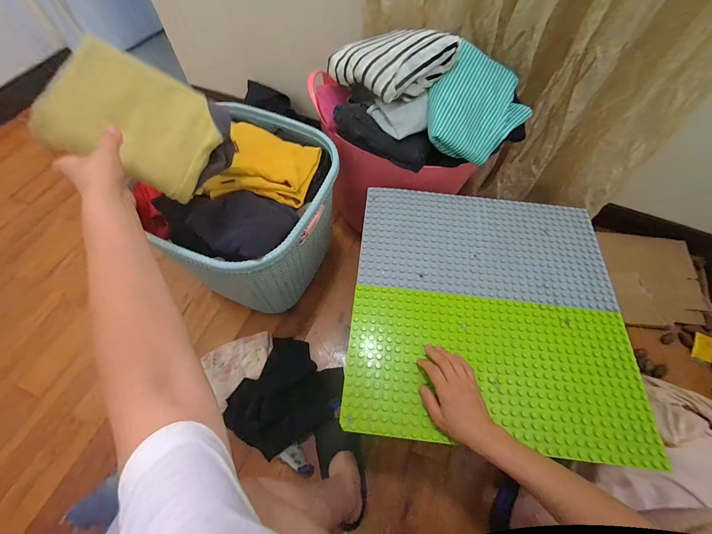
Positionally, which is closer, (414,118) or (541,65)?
(414,118)

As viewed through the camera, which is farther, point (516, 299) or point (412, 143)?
point (412, 143)

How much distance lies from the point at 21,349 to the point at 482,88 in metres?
1.469

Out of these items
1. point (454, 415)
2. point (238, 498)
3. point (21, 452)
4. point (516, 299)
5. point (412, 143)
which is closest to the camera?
point (238, 498)

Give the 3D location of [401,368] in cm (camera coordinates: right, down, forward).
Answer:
(7.9, 17.5, 52.2)

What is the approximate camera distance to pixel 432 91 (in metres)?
0.633

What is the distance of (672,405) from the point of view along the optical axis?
2.075 ft

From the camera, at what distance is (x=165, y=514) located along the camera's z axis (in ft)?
0.602

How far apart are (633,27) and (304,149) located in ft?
2.202

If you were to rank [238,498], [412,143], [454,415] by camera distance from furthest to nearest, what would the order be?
1. [412,143]
2. [454,415]
3. [238,498]

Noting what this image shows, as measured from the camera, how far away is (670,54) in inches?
22.84

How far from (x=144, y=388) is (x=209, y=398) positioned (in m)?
0.052

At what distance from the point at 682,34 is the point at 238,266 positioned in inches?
35.95

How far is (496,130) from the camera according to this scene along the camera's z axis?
62.8 cm

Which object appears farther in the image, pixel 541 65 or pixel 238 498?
pixel 541 65

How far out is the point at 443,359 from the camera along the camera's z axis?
496mm

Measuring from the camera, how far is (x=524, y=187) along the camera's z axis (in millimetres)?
893

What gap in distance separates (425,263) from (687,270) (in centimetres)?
95.8

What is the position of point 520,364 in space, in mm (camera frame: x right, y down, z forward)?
(288, 170, 526)

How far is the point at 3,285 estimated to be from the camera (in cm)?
104.1

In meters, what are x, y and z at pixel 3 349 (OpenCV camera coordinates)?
(-1.055, 0.247, 0.902)

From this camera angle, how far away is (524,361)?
529 mm

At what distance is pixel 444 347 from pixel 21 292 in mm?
1452
